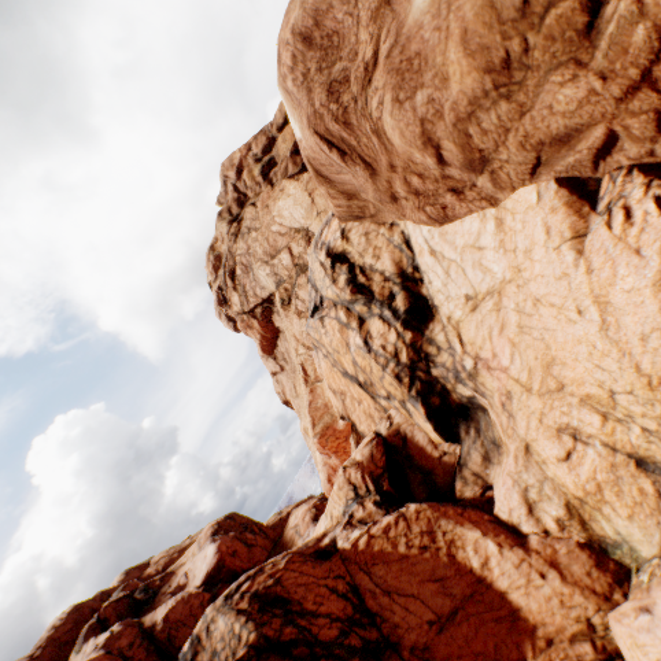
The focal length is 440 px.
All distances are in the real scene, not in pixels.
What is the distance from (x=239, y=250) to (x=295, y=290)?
8191 millimetres

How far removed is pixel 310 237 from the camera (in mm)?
28262

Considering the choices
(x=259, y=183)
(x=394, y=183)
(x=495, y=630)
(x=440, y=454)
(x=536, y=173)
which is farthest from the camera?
(x=259, y=183)

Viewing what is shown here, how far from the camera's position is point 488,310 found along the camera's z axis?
10.7m

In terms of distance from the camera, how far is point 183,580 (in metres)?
50.7

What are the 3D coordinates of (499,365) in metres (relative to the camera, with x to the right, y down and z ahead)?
(4.03, 0.80, 10.30)

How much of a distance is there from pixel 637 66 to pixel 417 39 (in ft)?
14.2

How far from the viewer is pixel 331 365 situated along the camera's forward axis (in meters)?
17.5

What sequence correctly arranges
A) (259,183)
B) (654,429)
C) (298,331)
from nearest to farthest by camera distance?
(654,429)
(298,331)
(259,183)

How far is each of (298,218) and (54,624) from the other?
53.5m

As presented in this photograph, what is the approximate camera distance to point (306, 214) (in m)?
28.4

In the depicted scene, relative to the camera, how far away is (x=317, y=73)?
38.4 ft

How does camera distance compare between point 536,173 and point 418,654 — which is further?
point 536,173

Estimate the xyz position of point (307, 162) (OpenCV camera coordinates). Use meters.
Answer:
(-0.75, -5.70, 14.56)

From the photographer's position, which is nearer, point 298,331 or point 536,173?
point 536,173

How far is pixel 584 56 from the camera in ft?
21.9

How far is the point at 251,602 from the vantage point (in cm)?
969

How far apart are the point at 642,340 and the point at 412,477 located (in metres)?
7.66

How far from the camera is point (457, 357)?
11.8 meters

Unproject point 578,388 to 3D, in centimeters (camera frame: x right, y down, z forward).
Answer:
(469, 108, 816)

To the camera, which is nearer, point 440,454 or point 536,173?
point 536,173

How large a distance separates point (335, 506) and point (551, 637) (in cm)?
712

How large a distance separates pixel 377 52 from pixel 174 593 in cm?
5459
